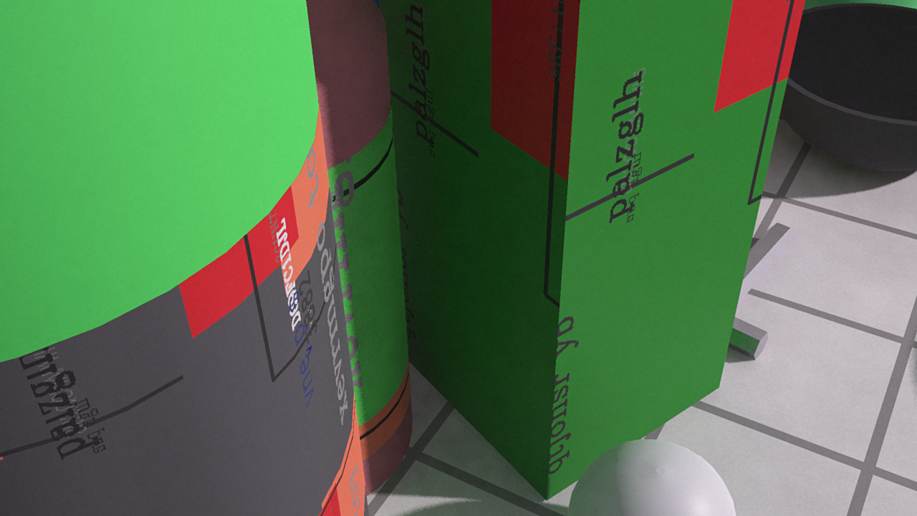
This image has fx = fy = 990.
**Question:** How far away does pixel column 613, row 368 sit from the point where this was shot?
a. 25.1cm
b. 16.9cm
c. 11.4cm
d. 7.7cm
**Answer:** a. 25.1cm

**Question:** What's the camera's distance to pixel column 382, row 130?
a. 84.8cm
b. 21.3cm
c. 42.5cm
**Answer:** b. 21.3cm

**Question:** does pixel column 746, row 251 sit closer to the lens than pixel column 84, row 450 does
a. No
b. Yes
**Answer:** a. No

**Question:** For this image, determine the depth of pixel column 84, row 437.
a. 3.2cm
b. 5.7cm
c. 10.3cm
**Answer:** c. 10.3cm

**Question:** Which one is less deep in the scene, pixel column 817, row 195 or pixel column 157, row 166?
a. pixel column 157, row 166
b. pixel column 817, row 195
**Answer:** a. pixel column 157, row 166

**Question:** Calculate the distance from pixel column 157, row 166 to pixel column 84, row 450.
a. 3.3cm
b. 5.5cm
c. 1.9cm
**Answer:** a. 3.3cm

